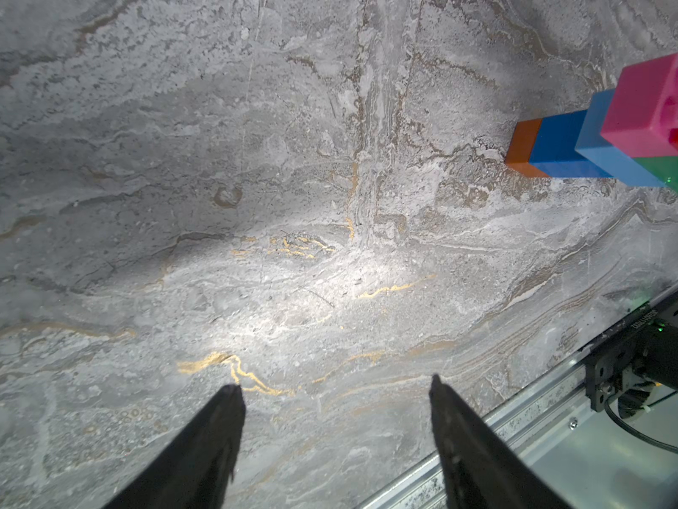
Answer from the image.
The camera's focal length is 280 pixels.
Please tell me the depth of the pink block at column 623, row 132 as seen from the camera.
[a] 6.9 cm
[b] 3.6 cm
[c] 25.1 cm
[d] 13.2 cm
[d] 13.2 cm

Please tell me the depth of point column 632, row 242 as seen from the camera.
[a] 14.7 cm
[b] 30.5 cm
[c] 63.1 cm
[b] 30.5 cm

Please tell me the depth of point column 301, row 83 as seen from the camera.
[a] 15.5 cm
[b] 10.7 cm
[a] 15.5 cm

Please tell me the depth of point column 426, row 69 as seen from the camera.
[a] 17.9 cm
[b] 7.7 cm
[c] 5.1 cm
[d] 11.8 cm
[a] 17.9 cm

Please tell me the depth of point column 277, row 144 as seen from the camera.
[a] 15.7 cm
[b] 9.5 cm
[a] 15.7 cm

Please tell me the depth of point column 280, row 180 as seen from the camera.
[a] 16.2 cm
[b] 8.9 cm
[a] 16.2 cm

